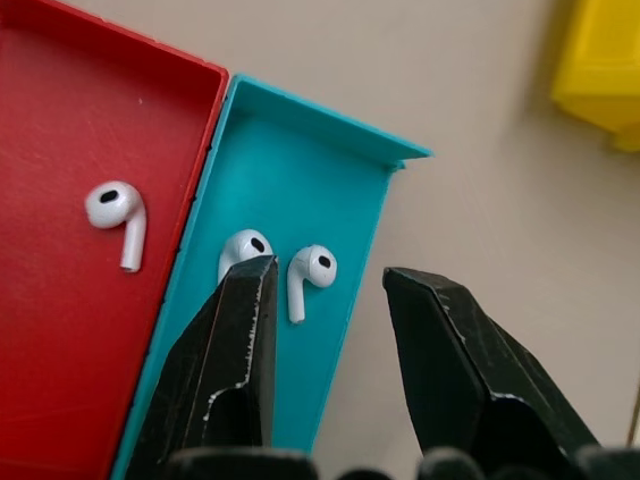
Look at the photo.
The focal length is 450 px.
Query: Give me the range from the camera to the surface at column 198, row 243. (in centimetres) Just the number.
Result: 15.4
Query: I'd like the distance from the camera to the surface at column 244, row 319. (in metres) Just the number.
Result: 0.071
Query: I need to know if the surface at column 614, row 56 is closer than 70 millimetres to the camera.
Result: No
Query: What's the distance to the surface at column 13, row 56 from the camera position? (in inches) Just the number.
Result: 5.4
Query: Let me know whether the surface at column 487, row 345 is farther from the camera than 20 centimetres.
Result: No
